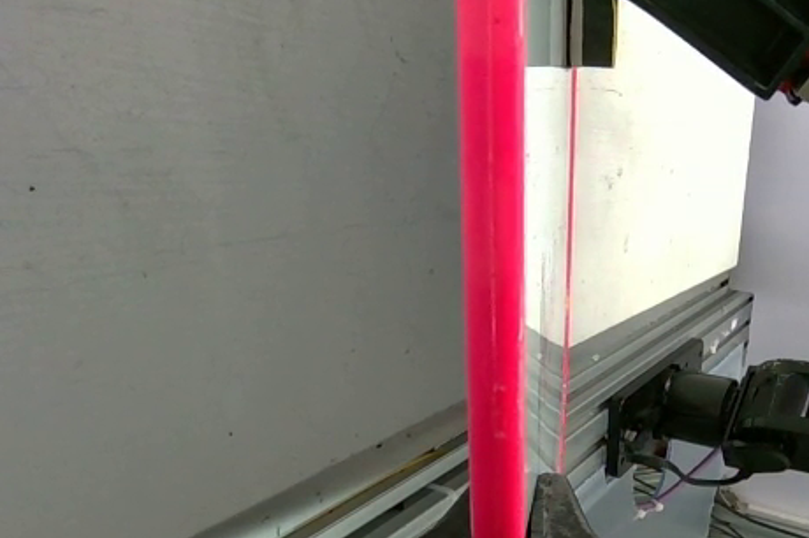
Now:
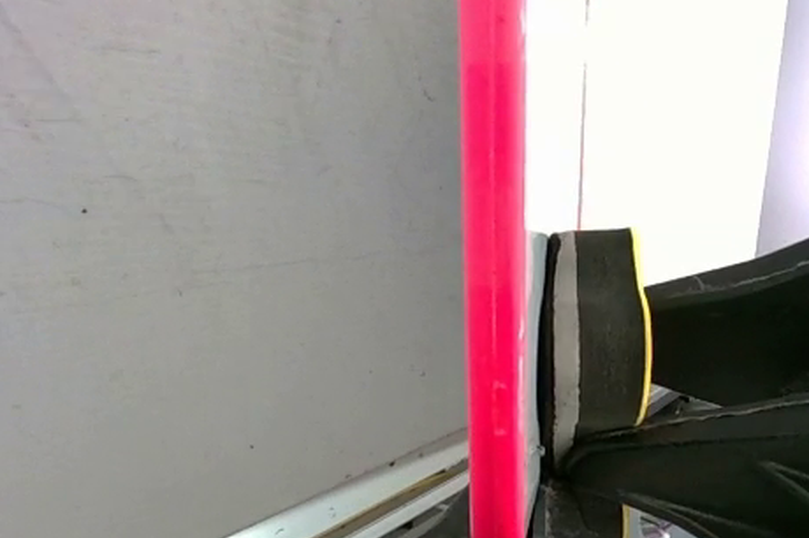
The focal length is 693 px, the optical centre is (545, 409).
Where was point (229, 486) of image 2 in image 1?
[209, 475]
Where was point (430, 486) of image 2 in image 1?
[419, 466]
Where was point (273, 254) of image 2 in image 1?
[243, 230]
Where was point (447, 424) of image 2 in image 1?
[435, 403]
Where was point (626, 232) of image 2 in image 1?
moved
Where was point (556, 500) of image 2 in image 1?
moved
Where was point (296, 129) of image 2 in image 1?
[260, 95]
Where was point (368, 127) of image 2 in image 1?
[338, 92]
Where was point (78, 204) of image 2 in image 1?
[24, 181]
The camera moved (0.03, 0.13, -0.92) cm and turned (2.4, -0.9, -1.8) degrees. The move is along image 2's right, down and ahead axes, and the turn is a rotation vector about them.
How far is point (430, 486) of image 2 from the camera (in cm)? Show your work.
Same point in image 1: (419, 466)
Lens distortion: small
Corrected for the turn = (419, 466) rotated by (-2.4, 0.9, 1.8) degrees = (428, 491)
Parallax in y = 491 − 486 = 5 px, too small to triangulate
Estimated depth ≈ 34.7 cm
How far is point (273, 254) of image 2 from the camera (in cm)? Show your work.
Same point in image 1: (243, 230)
Lens distortion: small
Corrected for the turn = (243, 230) rotated by (-2.4, 0.9, 1.8) degrees = (264, 253)
Parallax in x = 264 − 273 = -9 px, too small to triangulate
Estimated depth ≈ 23.7 cm
